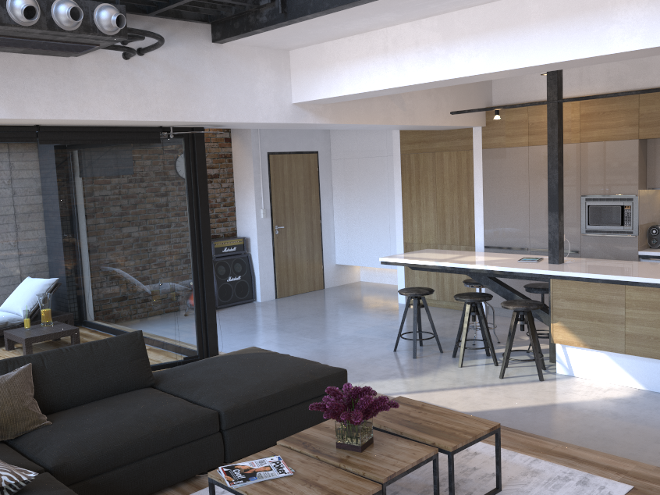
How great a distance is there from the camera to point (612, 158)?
713 centimetres

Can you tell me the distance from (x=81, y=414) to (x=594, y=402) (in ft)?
12.1

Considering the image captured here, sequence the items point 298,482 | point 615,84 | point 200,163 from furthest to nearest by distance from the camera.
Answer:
point 615,84, point 200,163, point 298,482

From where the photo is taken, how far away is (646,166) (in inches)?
279

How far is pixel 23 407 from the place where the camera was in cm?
353

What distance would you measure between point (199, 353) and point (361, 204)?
4.86m

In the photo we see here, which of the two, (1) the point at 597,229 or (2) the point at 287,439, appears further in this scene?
(1) the point at 597,229

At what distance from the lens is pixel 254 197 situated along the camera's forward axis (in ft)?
31.9

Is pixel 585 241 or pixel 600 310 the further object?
pixel 585 241

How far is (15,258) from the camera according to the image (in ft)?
17.6

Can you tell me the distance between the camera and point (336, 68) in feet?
18.3

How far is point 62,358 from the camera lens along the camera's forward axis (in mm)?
3922

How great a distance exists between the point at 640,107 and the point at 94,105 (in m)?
5.17

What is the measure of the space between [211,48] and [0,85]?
1665 mm

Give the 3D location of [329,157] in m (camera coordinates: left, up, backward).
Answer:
(0.01, 1.40, -10.74)

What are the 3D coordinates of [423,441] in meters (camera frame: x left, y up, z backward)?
(-0.44, -0.91, -3.26)

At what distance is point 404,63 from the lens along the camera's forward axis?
16.7 feet

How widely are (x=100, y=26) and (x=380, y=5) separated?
68.4 inches

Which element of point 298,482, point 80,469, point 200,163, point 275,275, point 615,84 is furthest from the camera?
point 275,275

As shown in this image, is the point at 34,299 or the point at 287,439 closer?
the point at 287,439

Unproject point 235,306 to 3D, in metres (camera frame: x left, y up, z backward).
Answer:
(1.33, -0.83, -9.67)

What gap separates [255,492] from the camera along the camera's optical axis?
2784 millimetres

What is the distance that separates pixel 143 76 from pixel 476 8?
2.38 metres
